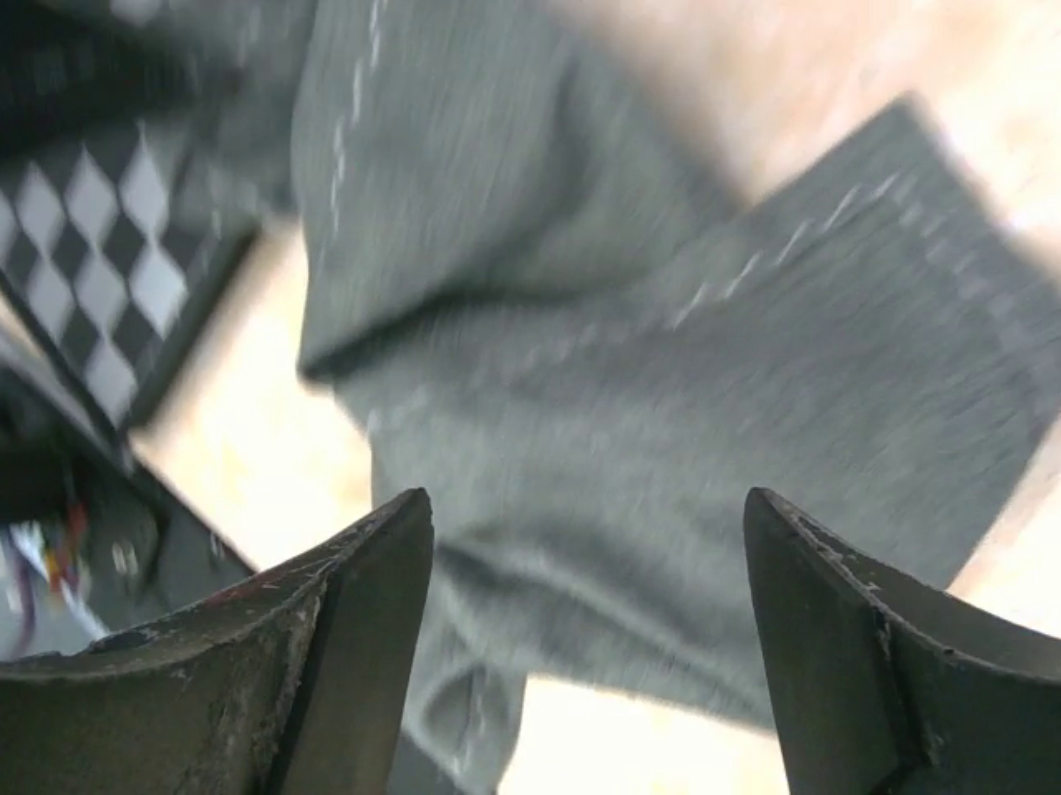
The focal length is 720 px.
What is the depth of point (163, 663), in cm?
6.2
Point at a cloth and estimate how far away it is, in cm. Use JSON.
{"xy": [609, 346], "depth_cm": 30.0}
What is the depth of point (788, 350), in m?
0.273
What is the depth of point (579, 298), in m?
0.306
